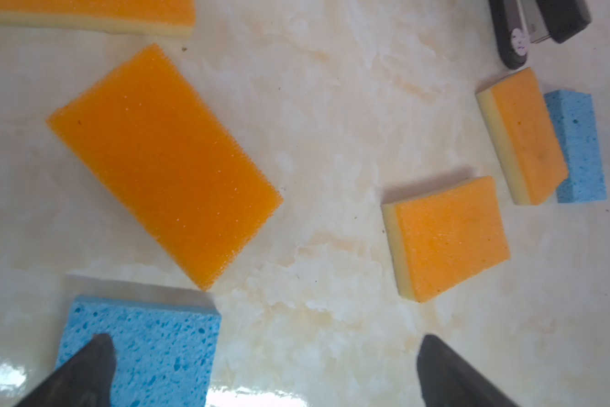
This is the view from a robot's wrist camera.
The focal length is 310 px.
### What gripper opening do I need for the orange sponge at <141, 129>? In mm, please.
Looks like 66 millimetres.

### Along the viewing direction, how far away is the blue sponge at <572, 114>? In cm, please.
35.0 centimetres from the camera.

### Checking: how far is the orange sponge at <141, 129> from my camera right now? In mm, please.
The camera is 163 millimetres from the orange sponge at <141, 129>.

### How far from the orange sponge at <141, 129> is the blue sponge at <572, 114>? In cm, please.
Straight line: 46.0 centimetres.

